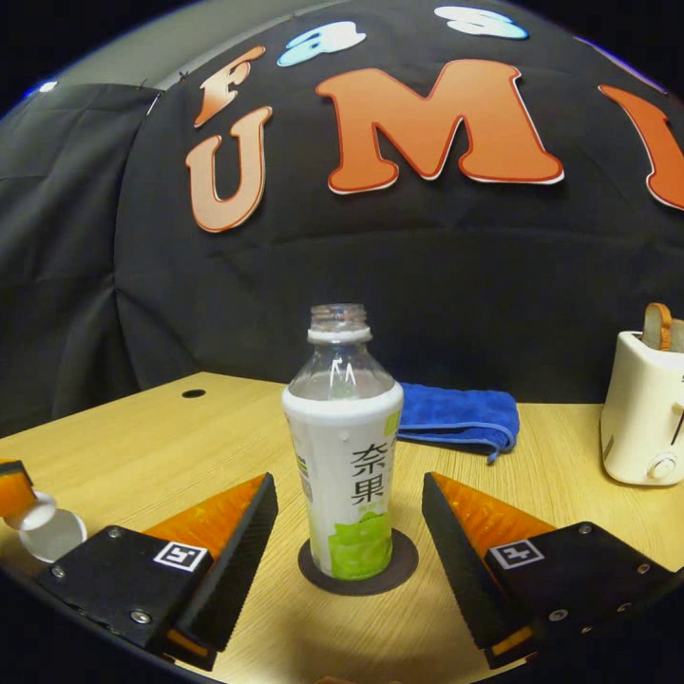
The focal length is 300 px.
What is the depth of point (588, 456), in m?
0.254
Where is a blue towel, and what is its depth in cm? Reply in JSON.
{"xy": [462, 416], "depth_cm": 34.0}
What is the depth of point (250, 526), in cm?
9.5
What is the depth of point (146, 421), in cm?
43.2
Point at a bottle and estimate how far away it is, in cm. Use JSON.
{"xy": [343, 446], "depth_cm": 11.8}
